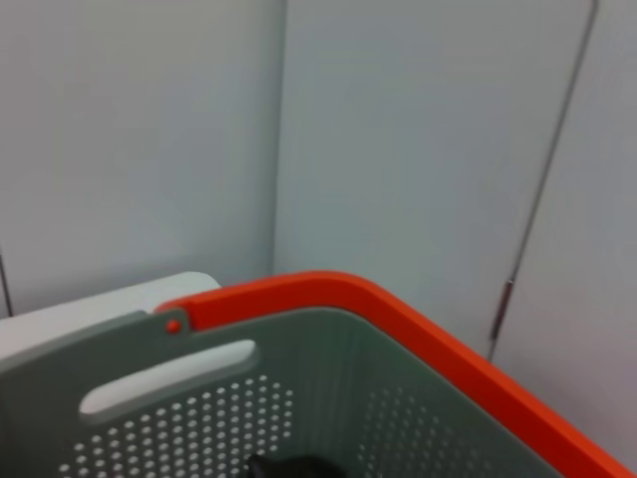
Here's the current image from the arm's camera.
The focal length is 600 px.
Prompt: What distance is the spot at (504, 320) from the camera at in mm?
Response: 428 millimetres.

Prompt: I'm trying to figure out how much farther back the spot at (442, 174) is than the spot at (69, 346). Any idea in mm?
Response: 149 millimetres.

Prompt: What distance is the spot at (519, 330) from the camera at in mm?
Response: 415 millimetres.

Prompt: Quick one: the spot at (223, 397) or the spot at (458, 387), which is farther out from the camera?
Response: The spot at (223, 397).

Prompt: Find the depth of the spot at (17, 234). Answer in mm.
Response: 611 millimetres.

